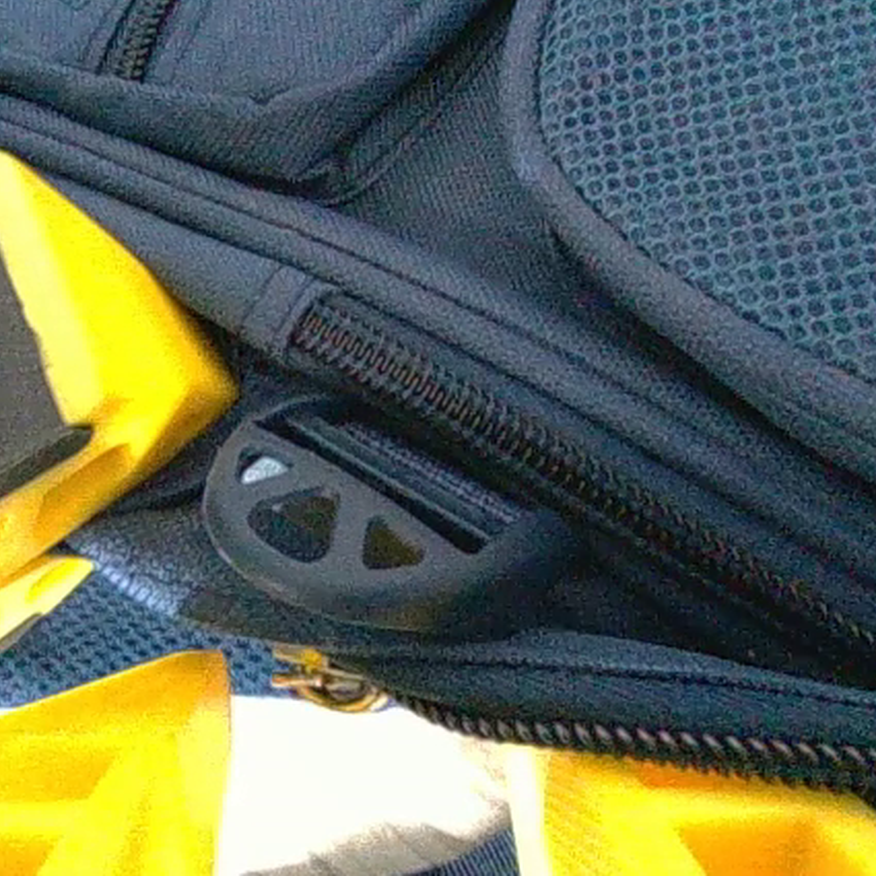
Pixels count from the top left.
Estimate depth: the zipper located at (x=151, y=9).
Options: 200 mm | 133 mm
133 mm
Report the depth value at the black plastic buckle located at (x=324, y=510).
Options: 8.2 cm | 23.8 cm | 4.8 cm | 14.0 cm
8.2 cm
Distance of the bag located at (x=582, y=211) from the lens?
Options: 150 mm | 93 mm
93 mm
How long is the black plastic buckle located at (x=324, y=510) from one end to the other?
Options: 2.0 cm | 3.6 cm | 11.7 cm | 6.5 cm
3.6 cm
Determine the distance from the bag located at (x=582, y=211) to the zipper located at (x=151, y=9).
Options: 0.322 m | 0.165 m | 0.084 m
0.084 m
